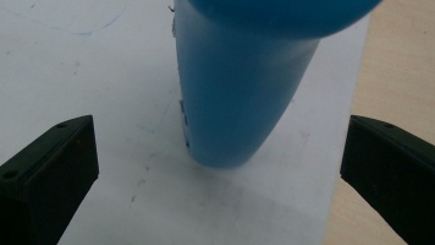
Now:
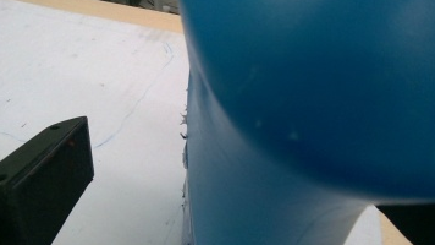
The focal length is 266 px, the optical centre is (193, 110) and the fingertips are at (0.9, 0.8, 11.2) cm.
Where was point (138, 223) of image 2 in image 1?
[146, 91]
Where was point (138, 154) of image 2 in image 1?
[143, 33]
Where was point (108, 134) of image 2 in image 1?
[114, 14]
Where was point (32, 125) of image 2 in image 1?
[41, 6]
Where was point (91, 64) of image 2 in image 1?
out of view
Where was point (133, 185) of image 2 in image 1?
[140, 61]
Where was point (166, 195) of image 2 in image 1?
[168, 67]
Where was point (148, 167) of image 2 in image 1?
[151, 44]
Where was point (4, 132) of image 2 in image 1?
[16, 13]
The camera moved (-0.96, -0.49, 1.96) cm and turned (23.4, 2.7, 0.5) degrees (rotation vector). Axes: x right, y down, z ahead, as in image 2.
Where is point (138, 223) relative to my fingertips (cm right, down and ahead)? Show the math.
Same point in image 1: (146, 91)
Lens distortion: small
With the camera's turn undone = (146, 91) rotated by (-23.4, -2.7, -0.5) degrees = (130, 204)
Shift in y = 204 - 223 = -19 px
Pixels from centre = 204 - 110 = 94 px
Depth = (focal length * move down - pixels from centre * move ahead) / shift = (266 * (-0.49) - 94 * 1.96) / (-19) = (-130.34 - 184.24) / (-19) = -314.58 / (-19) = 16.6 cm
Right of the camera = (x - centre x) * depth / focal length = (138 - 193) * 16.6 / 266 = -3.4 cm
Down from the camera = (y - centre y) * depth / focal length = (223 - 110) * 16.6 / 266 = 7.1 cm
From the fingertips = (right, down, depth) - fingertips = (-3.4, 7.1, 16.6) - (0.9, 0.8, 11.2) = (-4.3, 6.3, 5.4) cm
Between the fingers? no
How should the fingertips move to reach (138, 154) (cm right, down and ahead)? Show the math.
Same point in image 1: (143, 33)
Lens distortion: small
With the camera's turn undone = (143, 33) rotated by (-23.4, -2.7, -0.5) degrees = (131, 144)
Shift in y = 144 - 154 = -10 px
Pixels from centre = 144 - 110 = 34 px
Depth = (focal length * move down - pixels from centre * move ahead) / shift = (266 * (-0.49) - 34 * 1.96) / (-10) = (-130.34 - 66.64) / (-10) = -196.98 / (-10) = 19.7 cm
Right of the camera = (x - centre x) * depth / focal length = (138 - 193) * 19.7 / 266 = -4.1 cm
Down from the camera = (y - centre y) * depth / focal length = (154 - 110) * 19.7 / 266 = 3.3 cm
From the fingertips = (right, down, depth) - fingertips = (-4.1, 3.3, 19.7) - (0.9, 0.8, 11.2) = (-5.0, 2.5, 8.5) cm
Between the fingers? no
